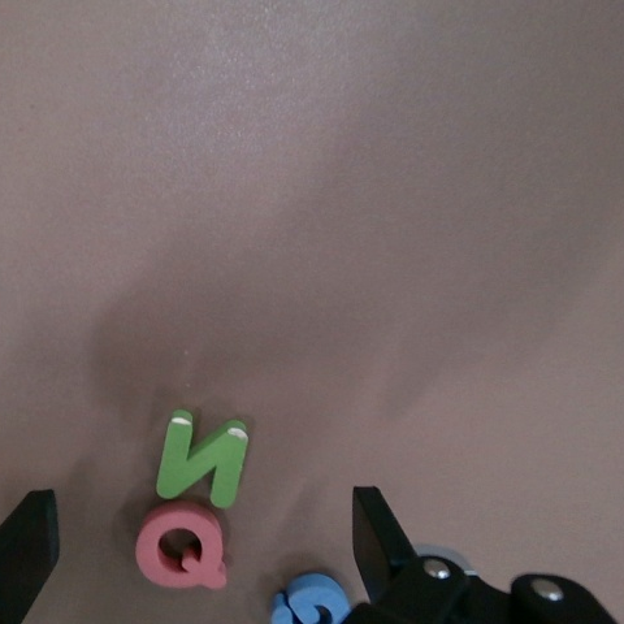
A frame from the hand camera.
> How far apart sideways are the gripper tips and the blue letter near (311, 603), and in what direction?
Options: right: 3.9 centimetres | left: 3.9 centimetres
right: 3.9 centimetres
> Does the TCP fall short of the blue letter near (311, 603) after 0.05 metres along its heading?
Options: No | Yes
No
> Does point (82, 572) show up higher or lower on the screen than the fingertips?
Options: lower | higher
lower
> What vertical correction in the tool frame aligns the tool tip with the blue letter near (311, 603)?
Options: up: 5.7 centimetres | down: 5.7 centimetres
down: 5.7 centimetres
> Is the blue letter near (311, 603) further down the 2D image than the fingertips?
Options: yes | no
yes
